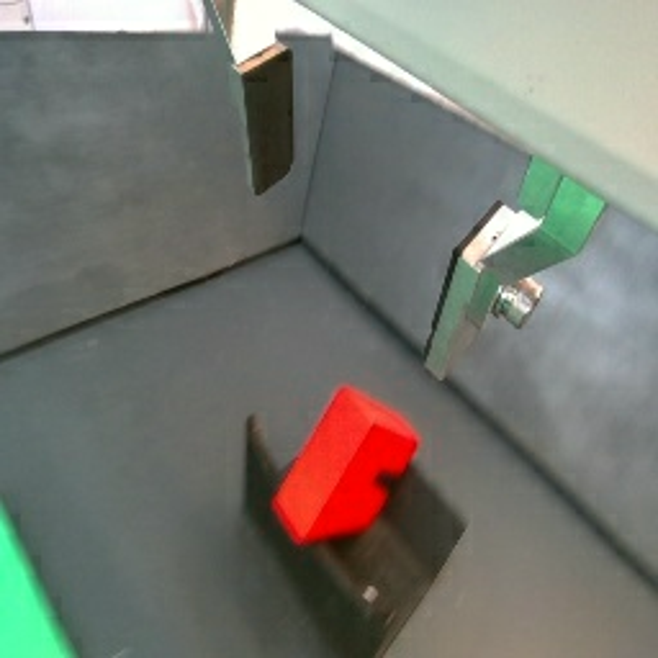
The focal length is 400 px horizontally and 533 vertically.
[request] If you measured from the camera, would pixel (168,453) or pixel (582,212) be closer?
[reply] Pixel (582,212)
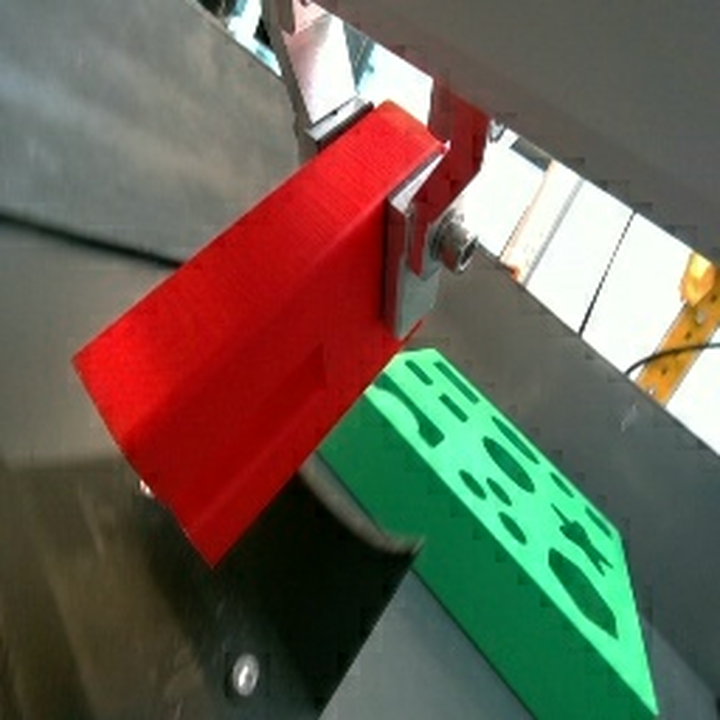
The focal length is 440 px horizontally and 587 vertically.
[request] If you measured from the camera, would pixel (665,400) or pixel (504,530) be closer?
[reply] Pixel (504,530)
